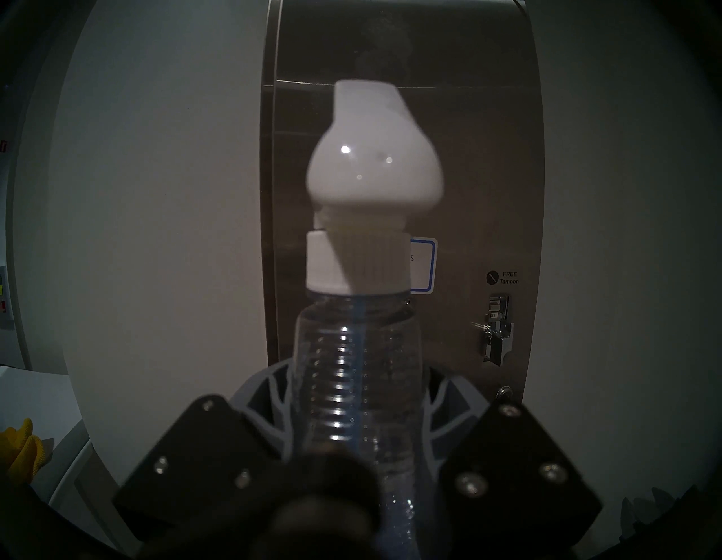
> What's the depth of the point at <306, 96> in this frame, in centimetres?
23.7
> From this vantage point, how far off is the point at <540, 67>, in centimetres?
27.6
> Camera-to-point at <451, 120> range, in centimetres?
26.5
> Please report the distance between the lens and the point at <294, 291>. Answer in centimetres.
26.4
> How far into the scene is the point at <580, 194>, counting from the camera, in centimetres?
37.4
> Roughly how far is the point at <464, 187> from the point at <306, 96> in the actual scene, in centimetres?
17.9
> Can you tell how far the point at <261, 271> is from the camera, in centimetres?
30.5
